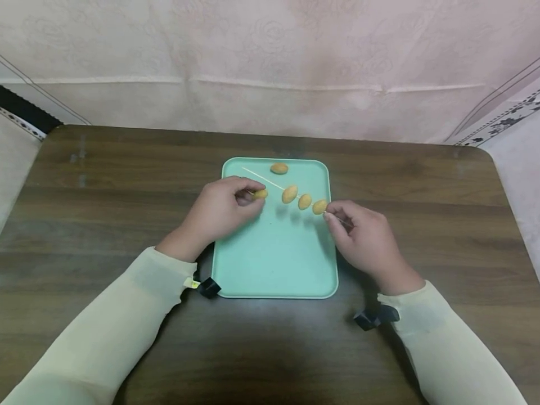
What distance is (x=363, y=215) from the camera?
400 millimetres

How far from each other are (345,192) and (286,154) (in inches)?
6.25

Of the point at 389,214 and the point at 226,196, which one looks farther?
the point at 389,214

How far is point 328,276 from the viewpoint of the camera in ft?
1.550

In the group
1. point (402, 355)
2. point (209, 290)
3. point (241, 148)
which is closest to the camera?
point (209, 290)

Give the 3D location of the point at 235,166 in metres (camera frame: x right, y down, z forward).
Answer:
(-0.072, -0.082, 0.550)

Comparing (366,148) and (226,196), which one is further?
(366,148)

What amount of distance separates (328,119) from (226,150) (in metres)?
0.231

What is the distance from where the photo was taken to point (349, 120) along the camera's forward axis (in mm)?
549

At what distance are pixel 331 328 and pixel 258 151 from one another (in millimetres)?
409

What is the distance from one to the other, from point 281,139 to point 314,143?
7.9cm

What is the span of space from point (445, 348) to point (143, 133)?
694 millimetres

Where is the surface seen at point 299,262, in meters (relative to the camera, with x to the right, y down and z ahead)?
(0.053, 0.121, 0.485)

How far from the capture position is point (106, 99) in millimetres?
505

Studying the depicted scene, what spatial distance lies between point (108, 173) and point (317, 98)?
0.447 m

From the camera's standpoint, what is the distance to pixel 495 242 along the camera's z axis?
1.728ft

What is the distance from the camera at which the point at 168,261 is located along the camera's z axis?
370 mm

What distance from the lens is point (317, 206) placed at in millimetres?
430

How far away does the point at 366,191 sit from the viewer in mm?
565

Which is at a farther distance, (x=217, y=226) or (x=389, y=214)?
(x=389, y=214)

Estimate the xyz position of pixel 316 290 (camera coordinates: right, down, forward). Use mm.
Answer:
(80, 169, 461)

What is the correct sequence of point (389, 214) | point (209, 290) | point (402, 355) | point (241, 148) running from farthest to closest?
point (241, 148) → point (389, 214) → point (402, 355) → point (209, 290)

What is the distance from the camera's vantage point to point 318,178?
1.803 ft
